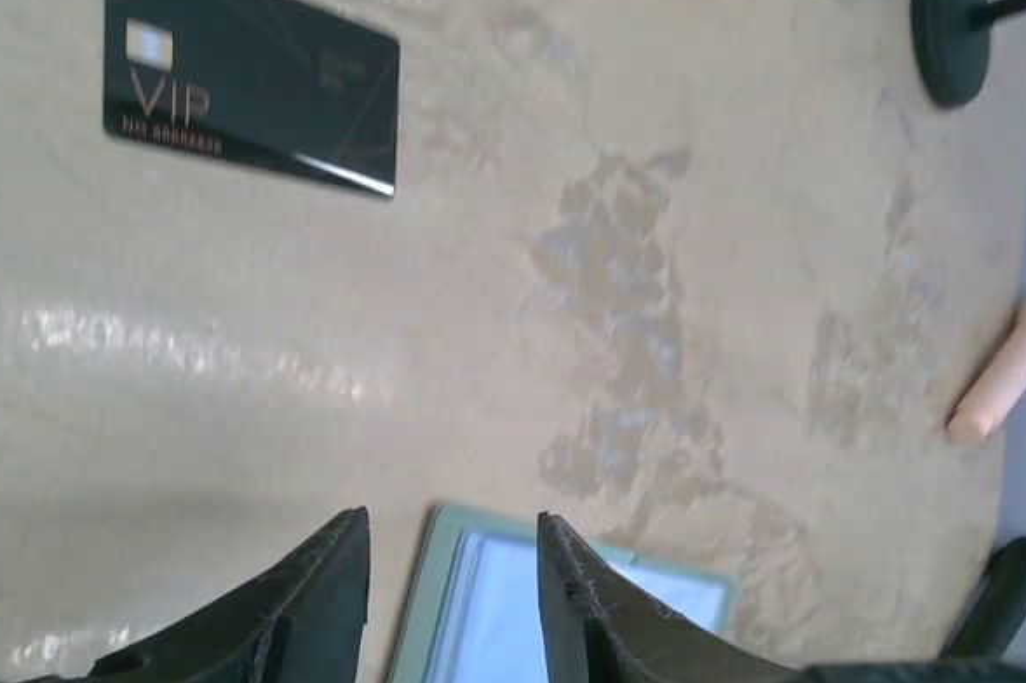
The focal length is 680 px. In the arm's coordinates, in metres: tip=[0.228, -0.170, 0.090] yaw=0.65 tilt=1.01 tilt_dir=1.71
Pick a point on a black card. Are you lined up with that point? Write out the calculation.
Black card: at (255, 77)
Going straight down, the gripper lands at: (307, 491)
Gap right in the picture ~ -0.018 m
Gap up in the picture ~ 0.120 m
Picture right, in the arm's axes = (cos(yaw), sin(yaw)) = (cos(0.65), sin(0.65)) = (0.796, 0.605)
Picture up, in the arm's axes = (-sin(yaw), cos(yaw)) = (-0.605, 0.796)
Move = gap right * picture right + gap up * picture up = -0.018 * (0.796, 0.605) + 0.120 * (-0.605, 0.796) = (-0.087, 0.085) m
New position = tip + move = (0.228, -0.170) + (-0.087, 0.085) = (0.141, -0.085) m
Length of the move = sqrt((-0.087)**2 + 0.085**2) = 0.122 m
Lined up (within 0.02 m)? 0.122 >= 0.02, so no
